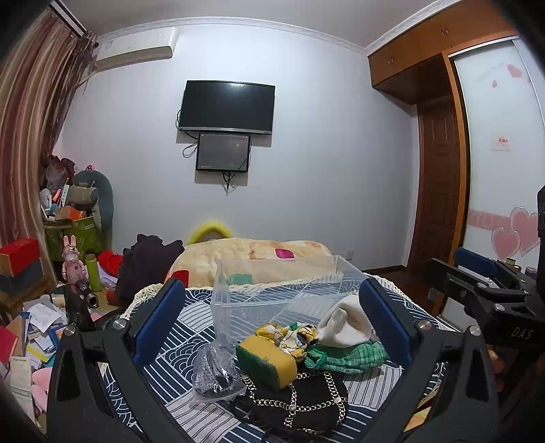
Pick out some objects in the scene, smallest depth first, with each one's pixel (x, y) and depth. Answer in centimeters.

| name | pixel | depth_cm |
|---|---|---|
| clear plastic bag | [216, 378] | 16.9 |
| yellow green sponge | [258, 357] | 17.4 |
| green plaid cloth | [356, 359] | 19.6 |
| white cloth | [346, 324] | 23.4 |
| clear plastic bin | [247, 295] | 40.5 |
| clear plastic bag | [109, 285] | 74.7 |
| black wall-mounted television | [210, 105] | 140.0 |

